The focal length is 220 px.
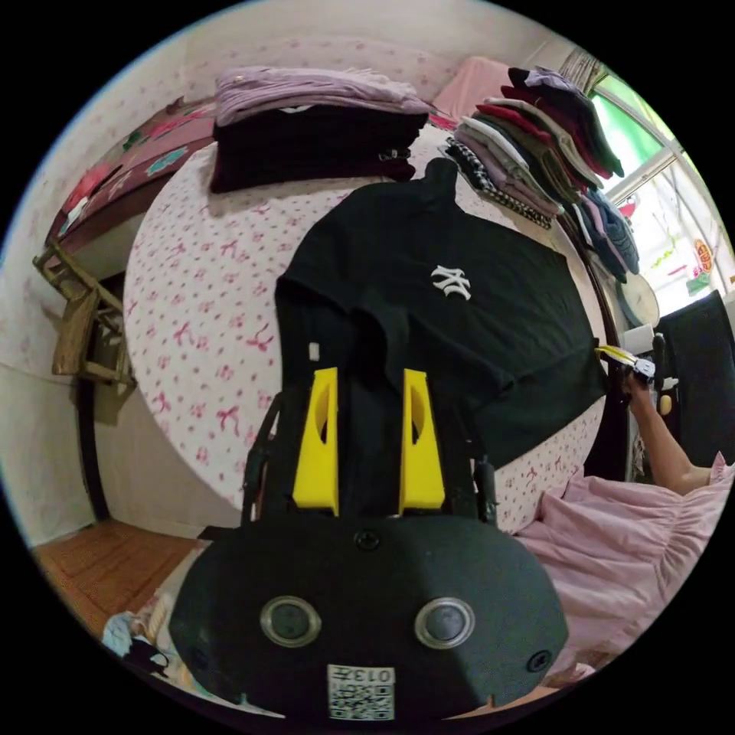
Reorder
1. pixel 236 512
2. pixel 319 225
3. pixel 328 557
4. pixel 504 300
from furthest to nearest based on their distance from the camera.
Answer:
1. pixel 504 300
2. pixel 319 225
3. pixel 236 512
4. pixel 328 557

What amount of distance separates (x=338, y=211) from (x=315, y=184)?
4.98 inches

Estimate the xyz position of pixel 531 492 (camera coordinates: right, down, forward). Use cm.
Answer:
(28.2, 20.8, 27.3)

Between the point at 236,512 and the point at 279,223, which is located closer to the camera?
the point at 236,512

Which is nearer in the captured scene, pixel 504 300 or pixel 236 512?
pixel 236 512

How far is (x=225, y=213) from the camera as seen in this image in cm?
24.1

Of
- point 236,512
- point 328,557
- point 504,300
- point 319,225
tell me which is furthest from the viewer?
point 504,300

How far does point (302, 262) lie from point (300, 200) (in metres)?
0.162

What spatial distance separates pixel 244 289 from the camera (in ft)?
0.753

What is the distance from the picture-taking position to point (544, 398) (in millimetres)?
304

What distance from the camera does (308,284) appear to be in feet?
0.739

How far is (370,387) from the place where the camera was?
0.772 feet

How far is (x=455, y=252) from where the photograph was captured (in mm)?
319

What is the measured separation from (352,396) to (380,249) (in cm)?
20.8

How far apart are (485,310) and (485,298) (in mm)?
25

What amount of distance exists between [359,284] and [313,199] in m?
0.194

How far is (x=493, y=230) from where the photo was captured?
1.221 feet

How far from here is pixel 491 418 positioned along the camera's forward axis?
10.40 inches

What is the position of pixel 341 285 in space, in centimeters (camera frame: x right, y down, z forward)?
(-3.4, -10.7, 25.0)

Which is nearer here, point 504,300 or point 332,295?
point 332,295

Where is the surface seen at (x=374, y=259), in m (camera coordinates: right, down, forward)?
(0.007, -0.154, 0.271)

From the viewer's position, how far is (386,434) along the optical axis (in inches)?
8.90

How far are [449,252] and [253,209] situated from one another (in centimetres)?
33.2
